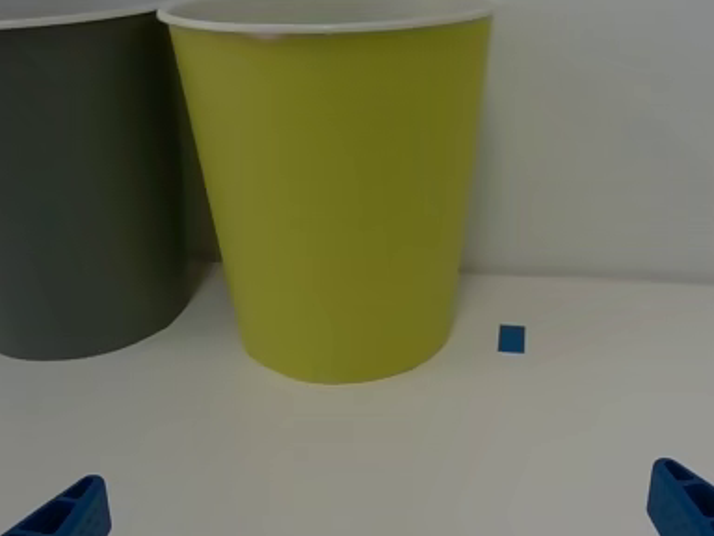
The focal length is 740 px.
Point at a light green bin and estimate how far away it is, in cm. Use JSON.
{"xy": [335, 205], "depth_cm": 41.8}
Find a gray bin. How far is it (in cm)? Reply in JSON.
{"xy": [58, 205], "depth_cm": 45.4}
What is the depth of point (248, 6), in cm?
51.5
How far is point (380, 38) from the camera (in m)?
0.367
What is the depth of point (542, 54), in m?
0.544
